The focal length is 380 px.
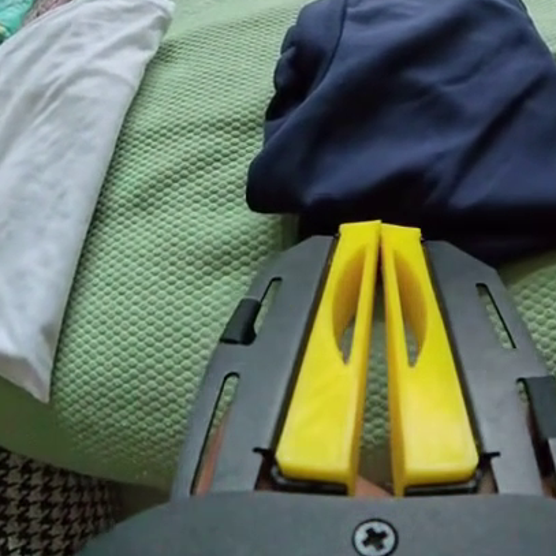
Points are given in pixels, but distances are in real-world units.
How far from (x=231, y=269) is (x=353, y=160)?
0.115m

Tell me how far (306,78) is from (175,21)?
0.870ft

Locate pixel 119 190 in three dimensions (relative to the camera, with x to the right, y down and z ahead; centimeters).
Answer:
(-13.9, -7.1, 31.9)

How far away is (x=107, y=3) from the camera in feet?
1.101

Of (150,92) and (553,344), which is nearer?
(553,344)

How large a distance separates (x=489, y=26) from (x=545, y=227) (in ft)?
0.632

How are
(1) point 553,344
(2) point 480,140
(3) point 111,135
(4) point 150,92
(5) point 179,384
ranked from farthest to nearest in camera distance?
(4) point 150,92, (3) point 111,135, (5) point 179,384, (2) point 480,140, (1) point 553,344

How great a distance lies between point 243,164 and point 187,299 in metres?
0.115

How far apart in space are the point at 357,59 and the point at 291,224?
0.426 feet

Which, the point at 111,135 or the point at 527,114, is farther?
the point at 111,135

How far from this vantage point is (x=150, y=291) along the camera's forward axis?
0.925 ft

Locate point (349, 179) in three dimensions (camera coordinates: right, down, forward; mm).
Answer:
(42, -60, 227)

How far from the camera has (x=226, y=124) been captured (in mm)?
315

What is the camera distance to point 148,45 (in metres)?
0.340

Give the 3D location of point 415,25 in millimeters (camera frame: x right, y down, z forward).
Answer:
(101, -205, 253)

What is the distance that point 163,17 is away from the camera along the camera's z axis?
0.346 m

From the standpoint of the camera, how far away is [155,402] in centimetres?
26.4

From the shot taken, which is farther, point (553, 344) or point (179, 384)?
point (179, 384)

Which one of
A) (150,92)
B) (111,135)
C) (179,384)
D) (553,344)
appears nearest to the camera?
(553,344)

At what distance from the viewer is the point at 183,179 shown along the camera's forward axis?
12.17 inches

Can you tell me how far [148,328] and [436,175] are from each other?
22.2 cm

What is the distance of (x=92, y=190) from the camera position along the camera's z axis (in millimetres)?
297

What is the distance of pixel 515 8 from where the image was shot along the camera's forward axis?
0.252 meters
